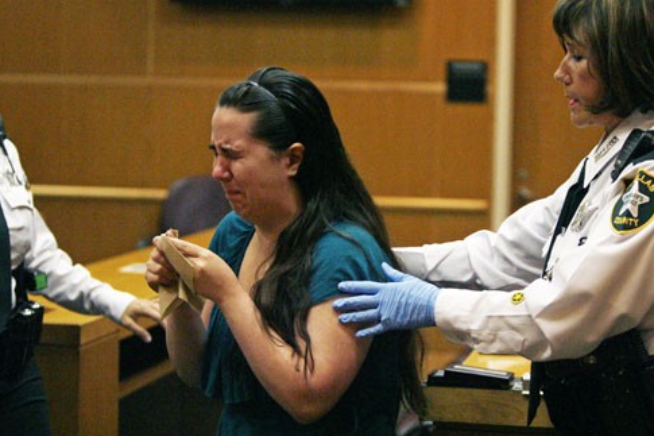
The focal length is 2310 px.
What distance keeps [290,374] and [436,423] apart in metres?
1.67

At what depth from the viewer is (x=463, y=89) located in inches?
507

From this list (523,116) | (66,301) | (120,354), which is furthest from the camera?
(523,116)

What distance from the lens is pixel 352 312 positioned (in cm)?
376

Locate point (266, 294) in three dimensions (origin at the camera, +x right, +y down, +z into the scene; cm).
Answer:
(-10, 13, 384)

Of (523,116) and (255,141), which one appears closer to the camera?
(255,141)

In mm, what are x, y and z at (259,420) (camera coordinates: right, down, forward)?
(-113, 340, 3886)

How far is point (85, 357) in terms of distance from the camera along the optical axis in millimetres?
6854

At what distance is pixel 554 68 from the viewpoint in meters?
13.0

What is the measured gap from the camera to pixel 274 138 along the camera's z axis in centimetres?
391

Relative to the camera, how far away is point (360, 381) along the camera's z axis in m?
3.88

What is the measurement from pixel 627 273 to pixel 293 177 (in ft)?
2.24

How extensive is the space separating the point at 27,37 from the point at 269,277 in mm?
10151

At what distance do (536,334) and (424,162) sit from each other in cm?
938

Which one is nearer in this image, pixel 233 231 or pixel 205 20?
pixel 233 231

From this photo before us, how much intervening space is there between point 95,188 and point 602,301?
10.4m

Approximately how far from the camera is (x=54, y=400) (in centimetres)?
681

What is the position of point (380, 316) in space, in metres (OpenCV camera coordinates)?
(0.09, 0.16, 3.74)

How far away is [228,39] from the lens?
13.3 metres

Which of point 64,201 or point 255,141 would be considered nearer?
point 255,141

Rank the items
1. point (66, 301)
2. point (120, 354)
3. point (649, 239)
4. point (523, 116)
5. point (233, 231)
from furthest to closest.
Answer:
point (523, 116) > point (120, 354) > point (66, 301) > point (233, 231) > point (649, 239)

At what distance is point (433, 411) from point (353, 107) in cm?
807

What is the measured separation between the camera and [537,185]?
13.2 metres
